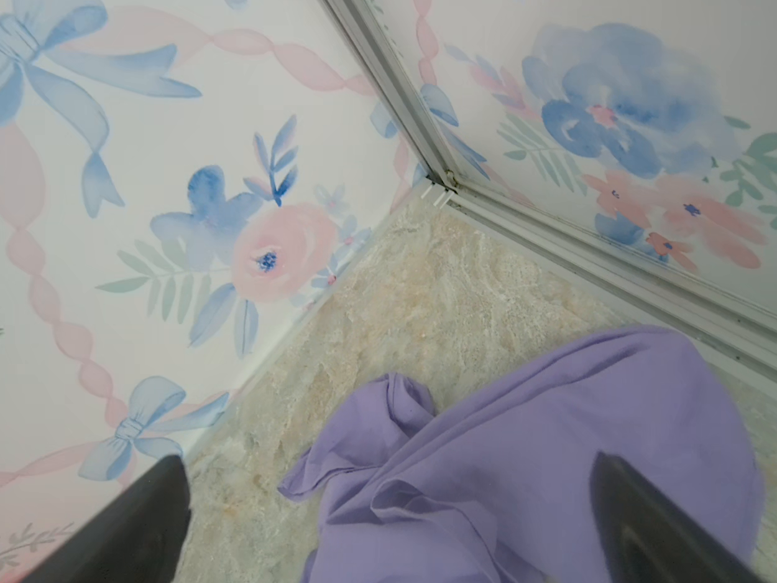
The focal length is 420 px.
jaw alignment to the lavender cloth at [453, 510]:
Right: 4.3 centimeters and down: 18.5 centimeters.
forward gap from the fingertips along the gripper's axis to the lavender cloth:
10.8 centimeters.
